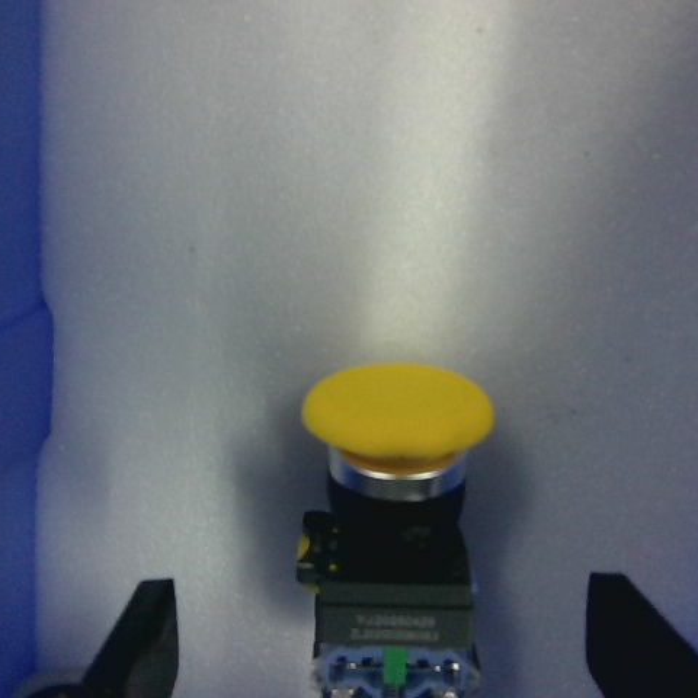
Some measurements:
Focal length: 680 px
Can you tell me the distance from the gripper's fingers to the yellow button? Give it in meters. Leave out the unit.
0.049
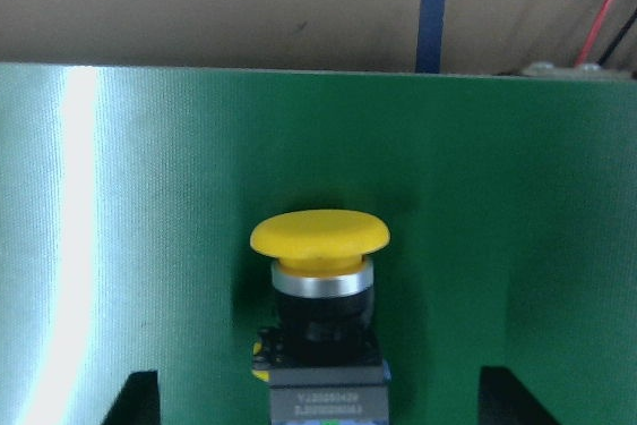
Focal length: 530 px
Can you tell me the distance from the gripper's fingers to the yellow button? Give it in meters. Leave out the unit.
0.045
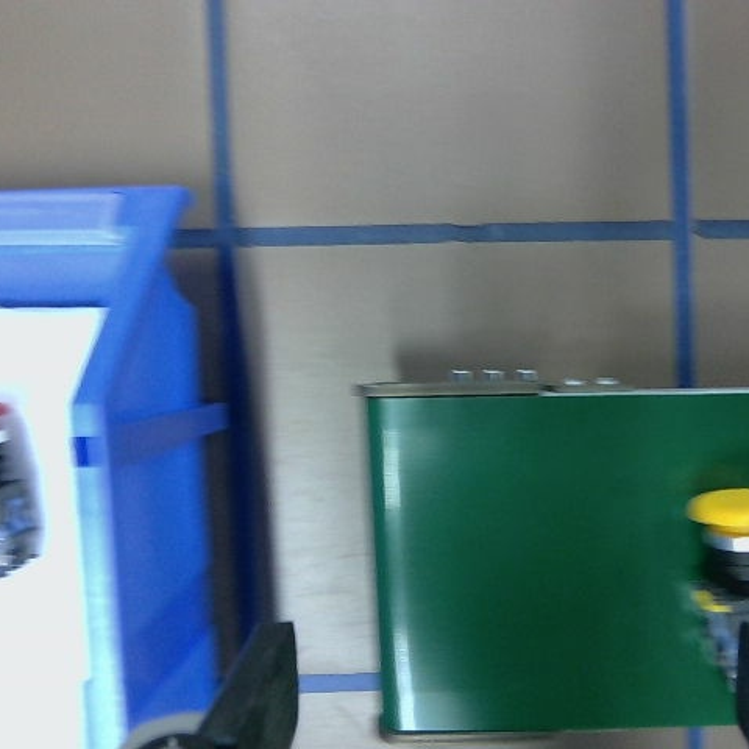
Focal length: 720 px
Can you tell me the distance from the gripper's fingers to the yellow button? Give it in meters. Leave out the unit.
0.182
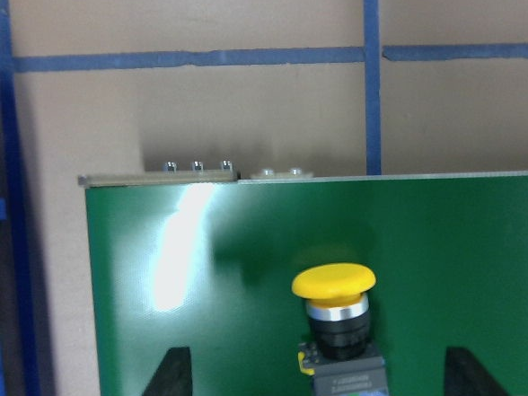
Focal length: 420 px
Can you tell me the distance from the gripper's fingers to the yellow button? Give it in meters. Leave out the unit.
0.052
